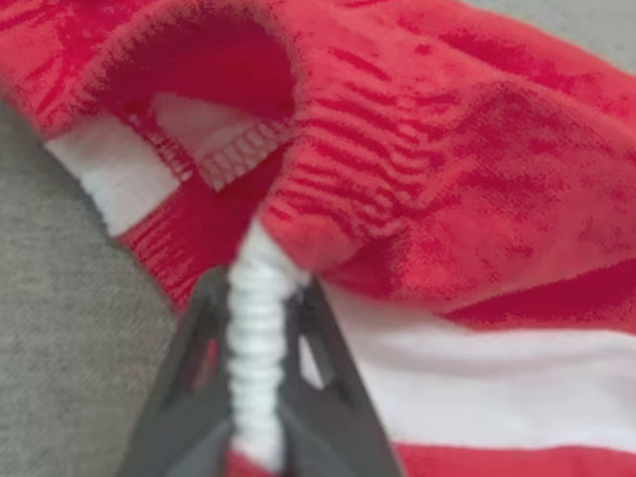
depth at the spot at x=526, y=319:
148mm.
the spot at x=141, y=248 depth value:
139mm.
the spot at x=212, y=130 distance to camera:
131mm.
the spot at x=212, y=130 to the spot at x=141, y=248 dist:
26mm.
